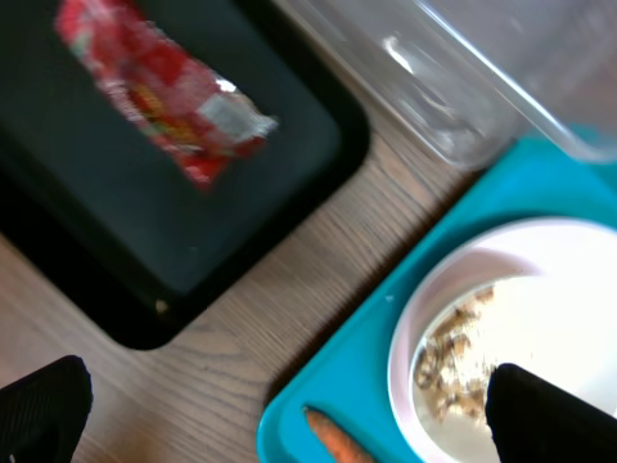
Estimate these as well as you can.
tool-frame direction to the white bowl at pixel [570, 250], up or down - down
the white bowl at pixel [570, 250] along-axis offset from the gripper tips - 0.151 metres
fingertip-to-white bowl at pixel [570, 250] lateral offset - 0.170 metres right
